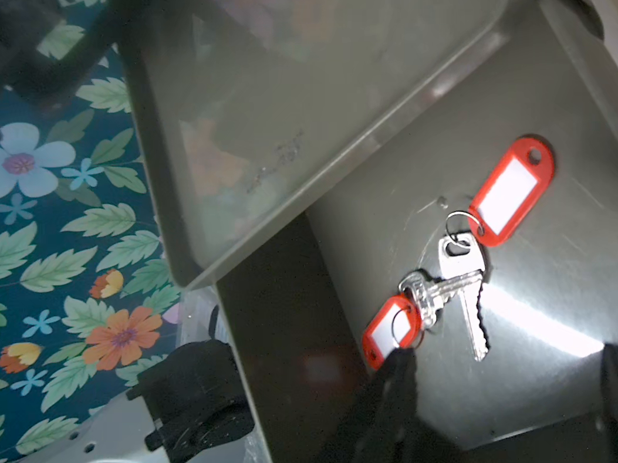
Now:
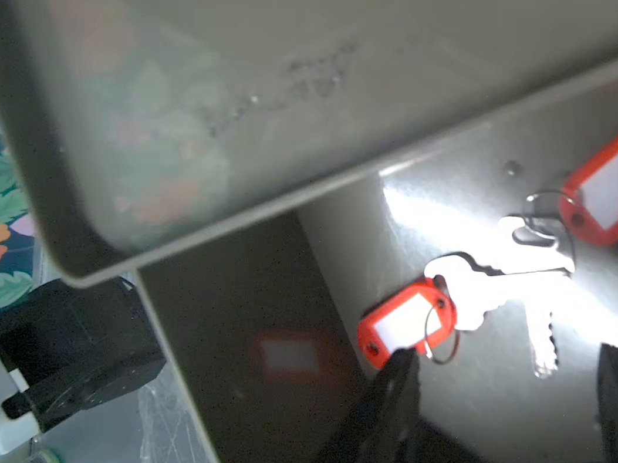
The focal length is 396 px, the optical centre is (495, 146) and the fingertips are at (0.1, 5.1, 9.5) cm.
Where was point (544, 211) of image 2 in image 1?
[462, 229]
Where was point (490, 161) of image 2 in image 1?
[427, 199]
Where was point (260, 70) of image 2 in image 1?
[266, 151]
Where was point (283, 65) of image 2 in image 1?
[275, 147]
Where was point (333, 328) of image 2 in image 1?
[350, 345]
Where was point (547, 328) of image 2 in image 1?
[477, 318]
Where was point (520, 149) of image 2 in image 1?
[443, 187]
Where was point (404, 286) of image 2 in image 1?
[386, 300]
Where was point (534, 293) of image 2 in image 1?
[465, 290]
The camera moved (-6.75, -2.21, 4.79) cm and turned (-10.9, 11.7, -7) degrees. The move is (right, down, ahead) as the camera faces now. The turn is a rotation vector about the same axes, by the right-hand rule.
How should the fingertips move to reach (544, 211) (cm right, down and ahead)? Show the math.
Same point in image 1: (462, 229)
Lens distortion: small
Without the rotation = (462, 229) rotated by (10.9, -11.7, 7) degrees = (374, 144)
Parallax in x = 374 - 544 = -170 px
Pixels from centre = 374 - 495 = -121 px
Depth = (focal length · move right - pixels from centre · move ahead) / parallax = (396 · (-6.75) - (-121) · 4.79) / (-170) = (-2673 - (-579.59)) / (-170) = -2093.41 / (-170) = 12.3 cm
Right of the camera = (x - centre x) · depth / focal length = (544 - 495) · 12.3 / 396 = 1.5 cm
Down from the camera = (y - centre y) · depth / focal length = (211 - 146) · 12.3 / 396 = 2.0 cm
Offset = (right, down, depth) - fingertips = (1.5, 2.0, 12.3) - (0.1, 5.1, 9.5) = (1.4, -3.1, 2.8) cm
Between the fingers? no
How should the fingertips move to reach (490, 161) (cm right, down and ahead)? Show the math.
Same point in image 1: (427, 199)
Lens distortion: small
Without the rotation = (427, 199) rotated by (10.9, -11.7, 7) degrees = (338, 110)
Parallax in x = 338 - 490 = -152 px
Pixels from centre = 338 - 495 = -157 px
Depth = (focal length · move right - pixels from centre · move ahead) / parallax = (396 · (-6.75) - (-157) · 4.79) / (-152) = (-2673 - (-752.03)) / (-152) = -1920.97 / (-152) = 12.6 cm
Right of the camera = (x - centre x) · depth / focal length = (490 - 495) · 12.6 / 396 = -0.2 cm
Down from the camera = (y - centre y) · depth / focal length = (161 - 146) · 12.6 / 396 = 0.5 cm
Offset = (right, down, depth) - fingertips = (-0.2, 0.5, 12.6) - (0.1, 5.1, 9.5) = (-0.3, -4.6, 3.1) cm
Between the fingers? no
